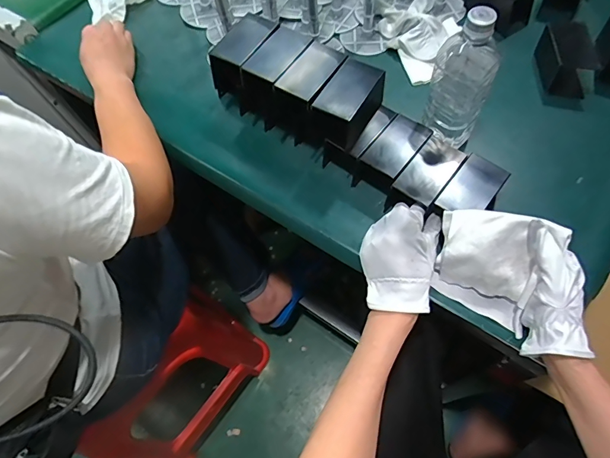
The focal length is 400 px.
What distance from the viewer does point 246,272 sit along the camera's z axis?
3.208 feet

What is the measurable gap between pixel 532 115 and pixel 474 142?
0.357 feet

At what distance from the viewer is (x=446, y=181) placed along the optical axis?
488mm

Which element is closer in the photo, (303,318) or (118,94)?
(118,94)

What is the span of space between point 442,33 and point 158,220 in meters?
0.54

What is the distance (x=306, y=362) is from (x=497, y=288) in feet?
2.64

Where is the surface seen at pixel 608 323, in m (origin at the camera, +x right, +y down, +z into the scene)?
(0.400, 0.125, 0.507)

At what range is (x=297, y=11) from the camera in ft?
2.29

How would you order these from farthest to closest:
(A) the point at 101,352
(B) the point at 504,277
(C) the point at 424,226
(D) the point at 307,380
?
1. (D) the point at 307,380
2. (A) the point at 101,352
3. (C) the point at 424,226
4. (B) the point at 504,277

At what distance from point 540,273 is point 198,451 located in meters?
1.01

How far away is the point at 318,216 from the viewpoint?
1.815 ft

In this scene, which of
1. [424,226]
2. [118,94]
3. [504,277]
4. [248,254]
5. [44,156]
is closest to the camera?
[44,156]

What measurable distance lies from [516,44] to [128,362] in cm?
80.5

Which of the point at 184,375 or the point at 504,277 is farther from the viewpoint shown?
the point at 184,375

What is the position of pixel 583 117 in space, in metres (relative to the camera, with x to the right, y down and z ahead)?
(0.419, -0.168, 0.582)

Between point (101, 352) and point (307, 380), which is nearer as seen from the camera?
point (101, 352)

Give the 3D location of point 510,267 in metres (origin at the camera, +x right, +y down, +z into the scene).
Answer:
(0.234, 0.044, 0.445)

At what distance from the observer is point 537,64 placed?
618 millimetres

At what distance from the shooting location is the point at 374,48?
680 mm

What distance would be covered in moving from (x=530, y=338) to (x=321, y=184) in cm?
32.5

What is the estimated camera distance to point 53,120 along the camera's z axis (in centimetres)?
106.5

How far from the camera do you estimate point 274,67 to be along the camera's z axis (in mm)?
514

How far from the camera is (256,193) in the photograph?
583 mm
